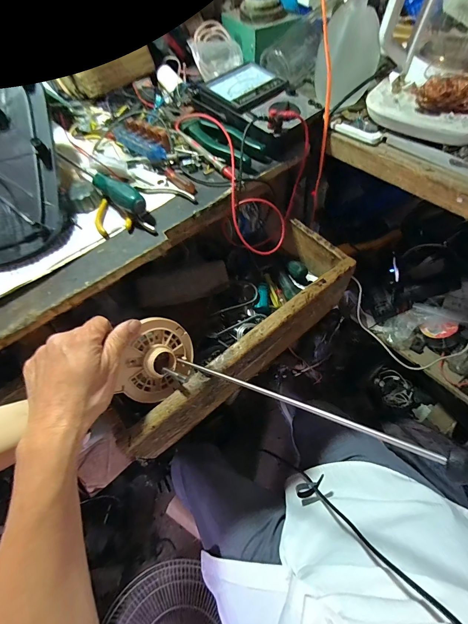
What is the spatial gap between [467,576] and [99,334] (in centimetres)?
47.1

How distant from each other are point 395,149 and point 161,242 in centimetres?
34.8

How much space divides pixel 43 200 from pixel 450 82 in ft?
1.733

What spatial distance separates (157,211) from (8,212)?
18.0 cm

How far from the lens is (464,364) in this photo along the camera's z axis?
2.017 feet

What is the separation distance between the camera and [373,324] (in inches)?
28.10

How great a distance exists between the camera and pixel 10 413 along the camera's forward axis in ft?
0.966

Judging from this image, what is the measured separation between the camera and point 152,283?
49.2 cm

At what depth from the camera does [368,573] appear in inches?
13.12

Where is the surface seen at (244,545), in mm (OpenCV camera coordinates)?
(15, 353, 450)

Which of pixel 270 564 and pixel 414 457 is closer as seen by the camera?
pixel 270 564

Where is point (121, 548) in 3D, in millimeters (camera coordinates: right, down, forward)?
(-329, 690, 868)

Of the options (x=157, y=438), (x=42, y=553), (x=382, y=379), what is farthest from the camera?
(x=382, y=379)

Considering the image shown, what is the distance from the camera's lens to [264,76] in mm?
475

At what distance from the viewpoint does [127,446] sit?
0.334 metres

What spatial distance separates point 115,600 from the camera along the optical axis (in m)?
0.785

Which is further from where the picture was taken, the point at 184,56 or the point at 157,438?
the point at 184,56

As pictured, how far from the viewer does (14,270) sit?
36.0cm

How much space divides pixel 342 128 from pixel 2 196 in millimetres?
477

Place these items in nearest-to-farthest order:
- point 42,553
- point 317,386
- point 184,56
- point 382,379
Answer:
point 42,553 → point 184,56 → point 382,379 → point 317,386

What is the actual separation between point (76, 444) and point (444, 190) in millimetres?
507

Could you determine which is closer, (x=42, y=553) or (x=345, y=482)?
(x=42, y=553)

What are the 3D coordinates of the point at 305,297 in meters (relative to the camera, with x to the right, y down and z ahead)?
(0.098, -0.020, 0.411)
